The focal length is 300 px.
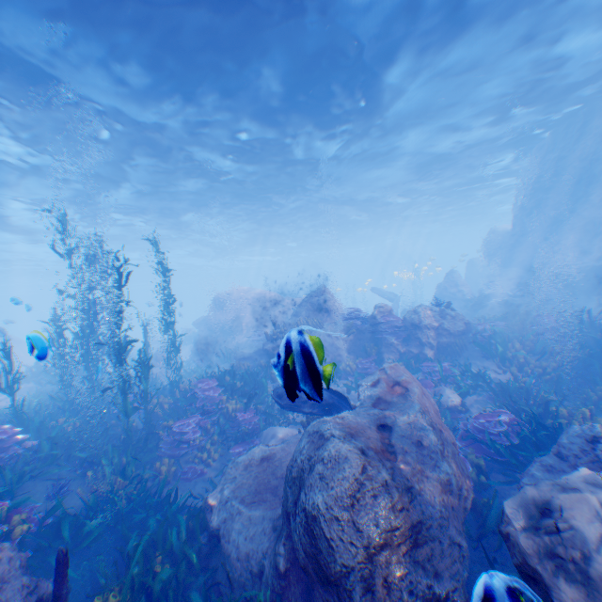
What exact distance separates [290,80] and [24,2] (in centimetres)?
794

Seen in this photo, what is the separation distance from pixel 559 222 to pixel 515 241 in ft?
11.5

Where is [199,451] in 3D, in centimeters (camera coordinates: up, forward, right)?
(-462, 920, -309)

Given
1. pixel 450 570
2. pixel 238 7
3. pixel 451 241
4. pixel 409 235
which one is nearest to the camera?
pixel 450 570

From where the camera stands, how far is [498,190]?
98.4 feet

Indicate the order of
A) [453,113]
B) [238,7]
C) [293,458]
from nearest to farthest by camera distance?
[293,458]
[238,7]
[453,113]

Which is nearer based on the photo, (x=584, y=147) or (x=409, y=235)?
(x=584, y=147)

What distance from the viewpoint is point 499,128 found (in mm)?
17469

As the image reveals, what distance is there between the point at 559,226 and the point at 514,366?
1475 cm

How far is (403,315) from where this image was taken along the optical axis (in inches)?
512

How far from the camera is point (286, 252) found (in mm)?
55312

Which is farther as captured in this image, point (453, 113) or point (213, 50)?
point (453, 113)

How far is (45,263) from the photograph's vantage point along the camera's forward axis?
4231 centimetres

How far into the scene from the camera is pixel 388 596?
133 inches

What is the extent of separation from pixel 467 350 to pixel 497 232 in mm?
17441

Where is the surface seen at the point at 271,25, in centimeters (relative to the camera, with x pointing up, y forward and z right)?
(861, 941, -93)

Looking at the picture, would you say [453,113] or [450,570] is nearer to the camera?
[450,570]

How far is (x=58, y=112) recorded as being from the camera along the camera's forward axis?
12.3 meters

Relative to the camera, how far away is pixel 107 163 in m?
16.7

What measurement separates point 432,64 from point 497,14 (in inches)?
91.6

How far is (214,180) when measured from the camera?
20406mm

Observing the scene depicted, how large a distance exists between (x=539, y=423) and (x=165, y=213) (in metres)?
27.8

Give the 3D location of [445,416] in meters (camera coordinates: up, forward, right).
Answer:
(-3.57, 9.34, 4.48)
